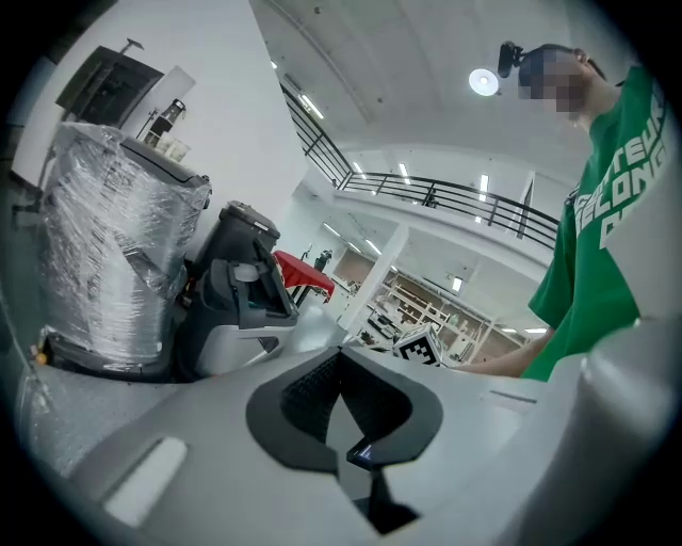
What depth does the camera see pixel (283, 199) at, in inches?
83.1 in
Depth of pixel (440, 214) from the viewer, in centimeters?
247.0 cm
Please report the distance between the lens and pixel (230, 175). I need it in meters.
1.508 m
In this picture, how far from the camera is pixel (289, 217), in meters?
5.095 m
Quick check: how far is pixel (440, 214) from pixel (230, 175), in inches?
125.5 in
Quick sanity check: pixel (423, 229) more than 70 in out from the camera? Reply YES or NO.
YES
